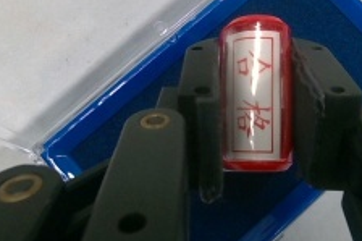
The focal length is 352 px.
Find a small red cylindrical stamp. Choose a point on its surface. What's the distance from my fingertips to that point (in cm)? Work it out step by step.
Where the fingertips would meet: pixel (245, 88), depth: about 10.8 cm
Small red cylindrical stamp: pixel (256, 104), depth: about 10.4 cm
Ahead = object depth - fingertip depth = 10.4 - 10.8 = -0.4 cm
Right of the fingertips: about 0.3 cm
Down from the fingertips: about 0.5 cm
Straight-line distance = sqrt(ahead^2 + right^2 + down^2) = sqrt((-0.4)^2 + 0.3^2 + 0.5^2) = 0.7 cm
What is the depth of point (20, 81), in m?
0.151
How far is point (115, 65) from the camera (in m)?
0.152
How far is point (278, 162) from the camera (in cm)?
10.4
